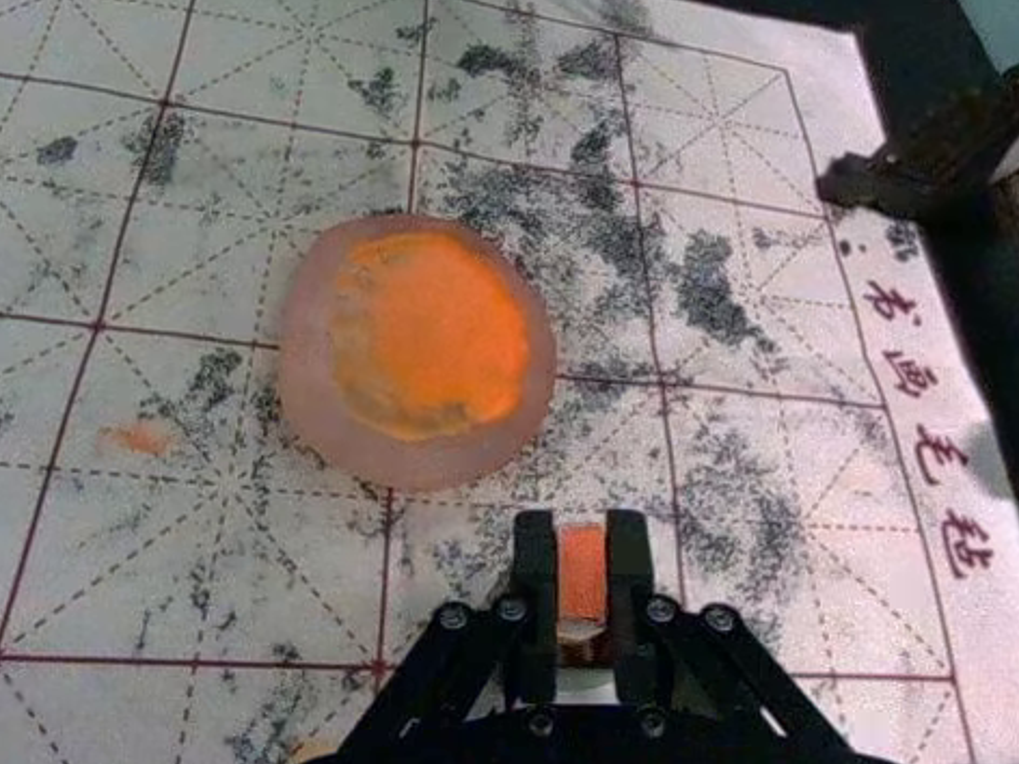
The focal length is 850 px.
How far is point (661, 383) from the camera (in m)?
0.324
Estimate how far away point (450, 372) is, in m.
0.288
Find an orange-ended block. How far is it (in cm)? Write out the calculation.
Location: (579, 542)
Opposite edges: (582, 525), (582, 618)
Size in the image = 618 - 525 = 93 px
Physical size ~ 1.6 cm
Depth = focal length * physical size / size in the image = 850 * 1.6 / 93 = 14.6 cm
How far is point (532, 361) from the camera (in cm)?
29.8
